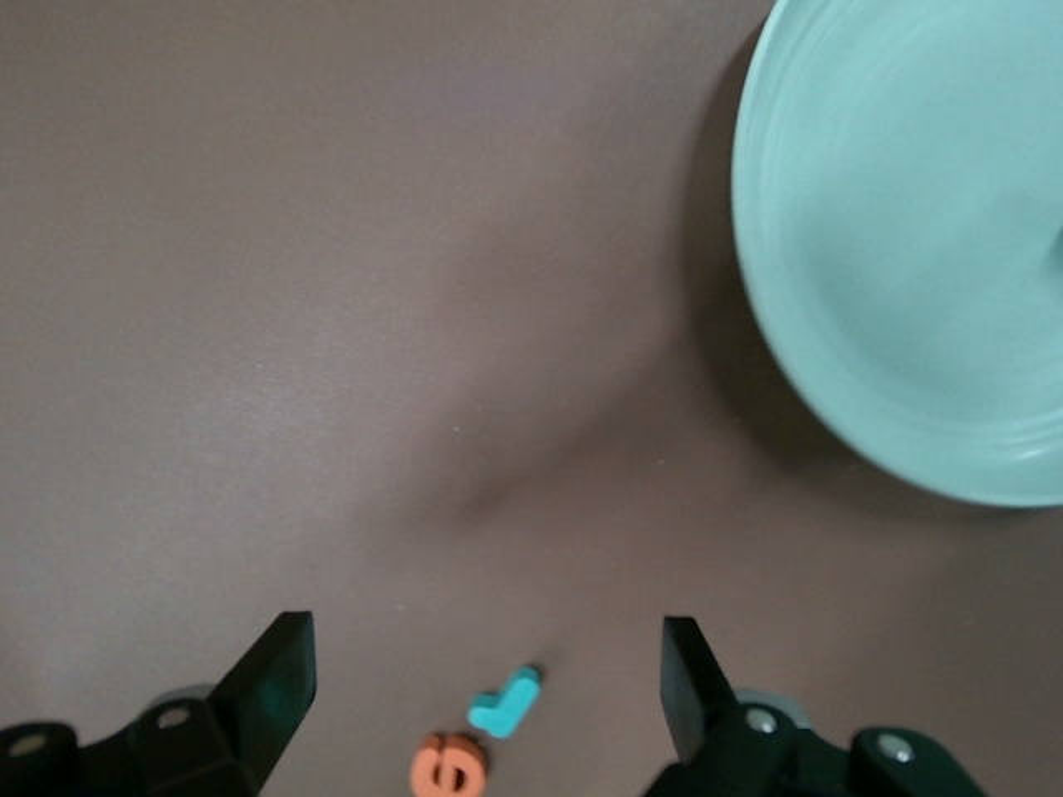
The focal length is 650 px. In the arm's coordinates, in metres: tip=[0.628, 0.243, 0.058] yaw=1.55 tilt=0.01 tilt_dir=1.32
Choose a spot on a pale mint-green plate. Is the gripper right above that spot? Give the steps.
Pale mint-green plate: at (899, 140)
Spot straight below the gripper: (501, 553)
Error right in the image: about 0.129 m
Error up in the image: about 0.136 m
Image right, in the arm's axes = (cos(yaw), sin(yaw)) = (cos(1.55), sin(1.55)) = (0.021, 1.000)
Image up, in the arm's axes = (-sin(yaw), cos(yaw)) = (-1.000, 0.021)
Move = error right * image right + error up * image up = 0.129 * (0.021, 1.000) + 0.136 * (-1.000, 0.021) = (-0.133, 0.132) m
Target = tip + move = (0.628, 0.243) + (-0.133, 0.132) = (0.495, 0.375) m
Distance to move = sqrt((-0.133)^2 + 0.132^2) = 0.187 m
Lined up (within 0.02 m)? 0.187 >= 0.02, so no
